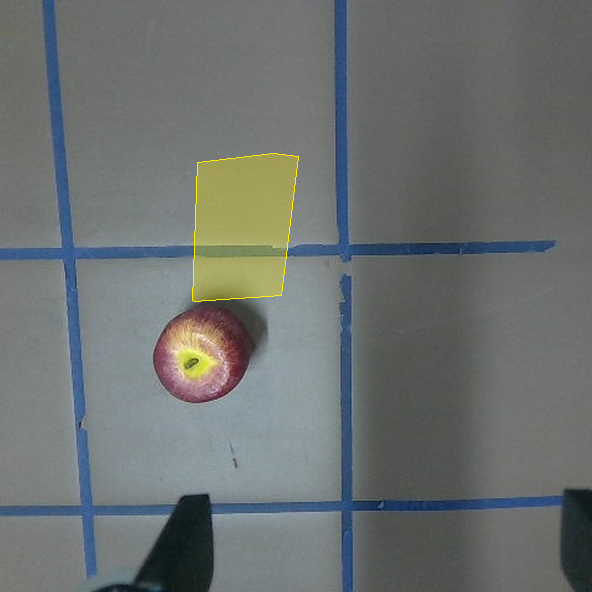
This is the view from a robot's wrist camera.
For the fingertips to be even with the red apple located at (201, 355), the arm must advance 28.2 cm.
